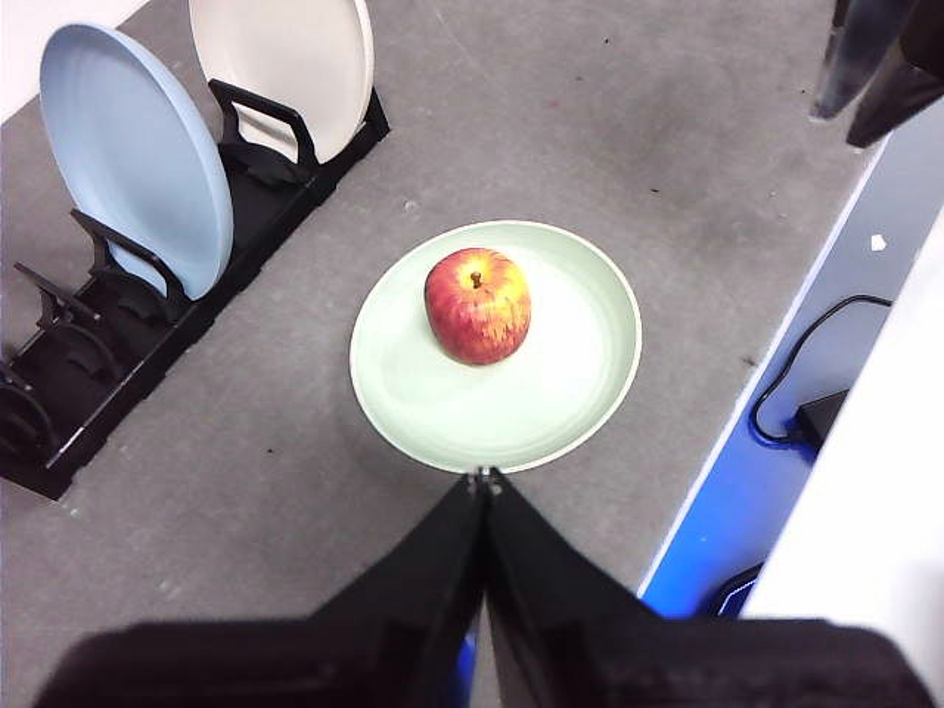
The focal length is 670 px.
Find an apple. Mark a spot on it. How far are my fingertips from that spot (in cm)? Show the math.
Where the fingertips would meet: pixel (482, 490), depth ≈ 13.3 cm
Apple: pixel (478, 306), depth ≈ 42.6 cm
Ahead = object depth - fingertip depth = 42.6 - 13.3 = 29.3 cm
Right of the fingertips ≈ -0.3 cm
Down from the fingertips ≈ -5.8 cm
Distance = sqrt(ahead^2 + right^2 + down^2) = sqrt(29.3^2 + (-0.3)^2 + (-5.8)^2) = 29.9 cm
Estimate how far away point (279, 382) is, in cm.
49.9
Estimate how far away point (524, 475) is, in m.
0.432
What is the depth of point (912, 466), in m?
0.381
